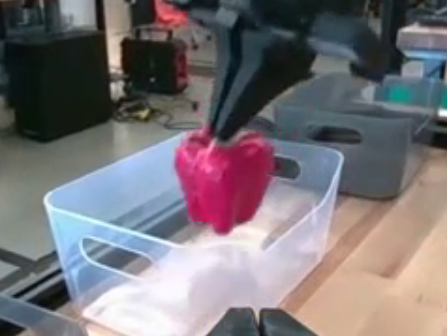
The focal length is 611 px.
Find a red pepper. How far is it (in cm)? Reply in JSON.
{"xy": [222, 179], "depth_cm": 42.5}
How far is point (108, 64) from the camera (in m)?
3.921
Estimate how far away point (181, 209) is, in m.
0.506
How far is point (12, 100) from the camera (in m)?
3.768
